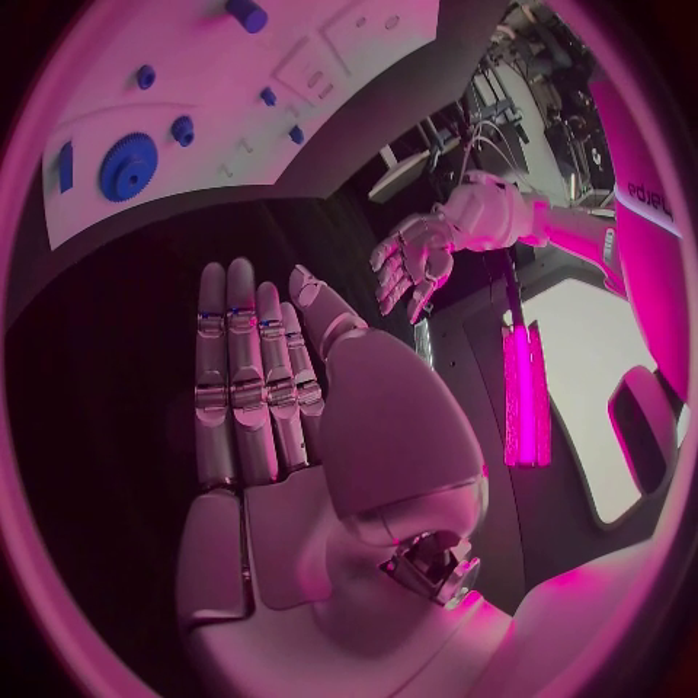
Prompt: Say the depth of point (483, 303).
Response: 226 centimeters

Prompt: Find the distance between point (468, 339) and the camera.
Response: 208 centimeters

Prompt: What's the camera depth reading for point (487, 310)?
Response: 212 centimeters

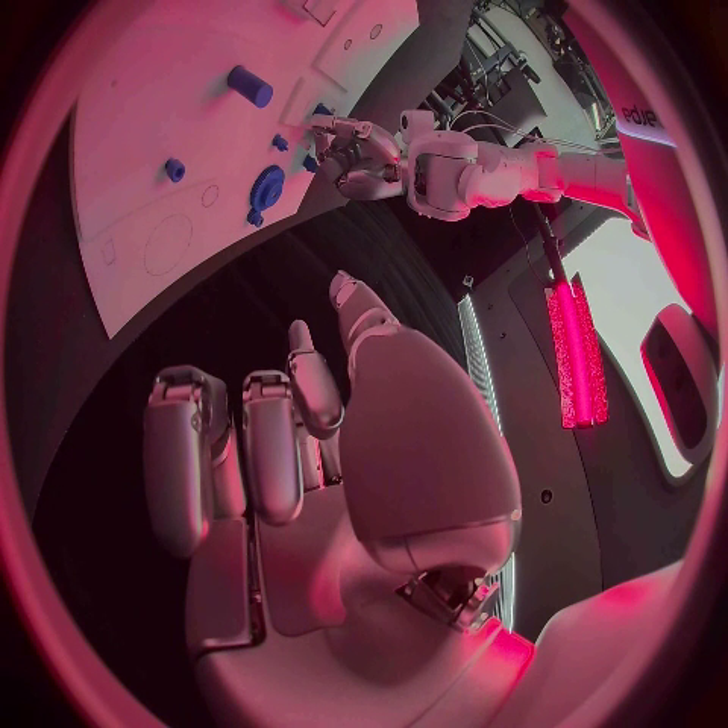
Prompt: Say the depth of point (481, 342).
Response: 211 centimeters

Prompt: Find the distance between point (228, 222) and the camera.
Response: 23 centimeters

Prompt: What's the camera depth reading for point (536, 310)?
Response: 158 centimeters

